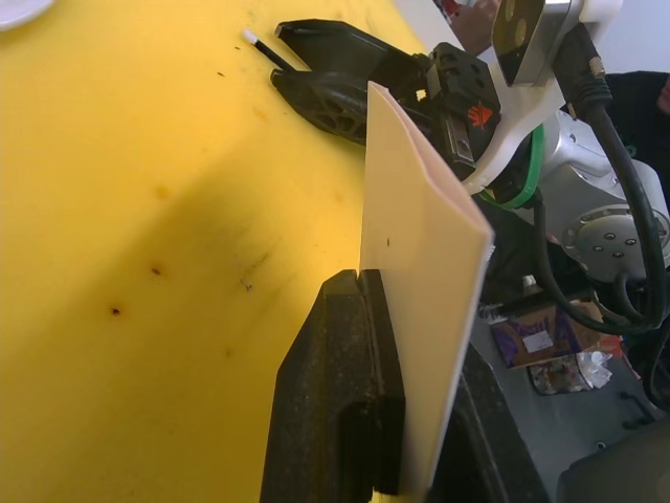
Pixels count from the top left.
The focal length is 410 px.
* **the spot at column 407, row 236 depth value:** 6.1 centimeters
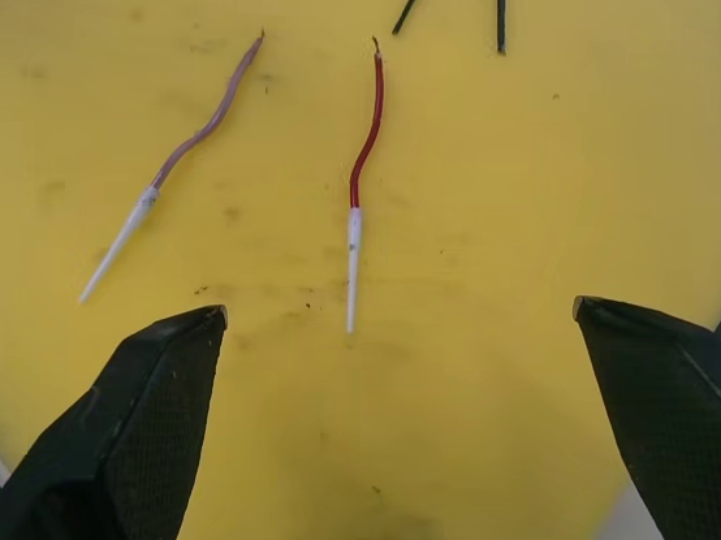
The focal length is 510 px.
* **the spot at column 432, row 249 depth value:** 18.9 centimeters
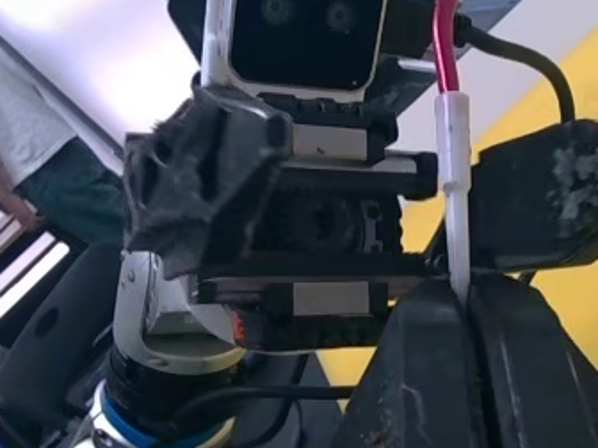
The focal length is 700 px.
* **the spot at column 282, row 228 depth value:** 17.1 centimeters
